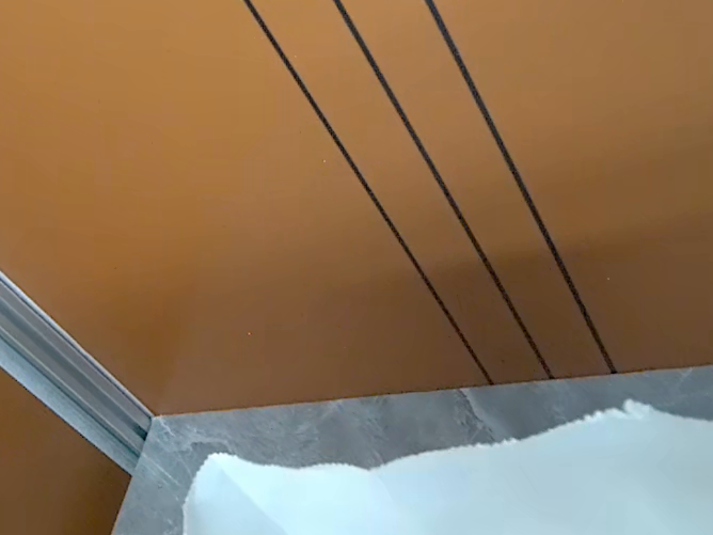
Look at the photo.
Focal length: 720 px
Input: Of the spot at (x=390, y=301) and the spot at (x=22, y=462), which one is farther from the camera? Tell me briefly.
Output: Probably the spot at (x=22, y=462).
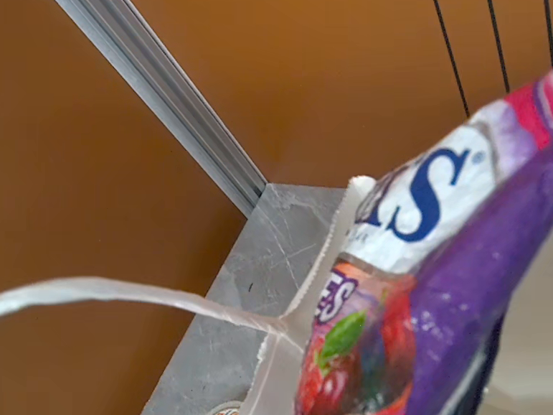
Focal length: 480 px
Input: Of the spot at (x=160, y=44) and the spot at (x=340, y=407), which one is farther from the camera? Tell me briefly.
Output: Probably the spot at (x=160, y=44).
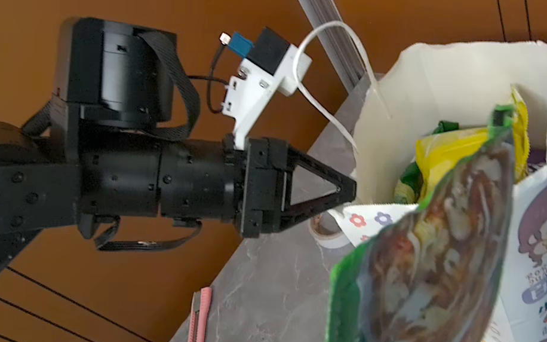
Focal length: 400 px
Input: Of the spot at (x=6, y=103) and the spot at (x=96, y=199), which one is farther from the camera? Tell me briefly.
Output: Probably the spot at (x=6, y=103).
